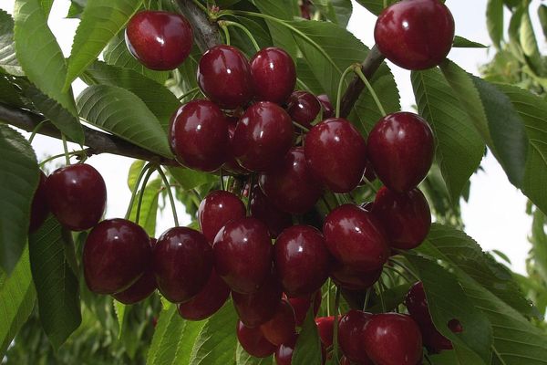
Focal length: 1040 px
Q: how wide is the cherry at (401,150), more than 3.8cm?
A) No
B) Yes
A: A) No
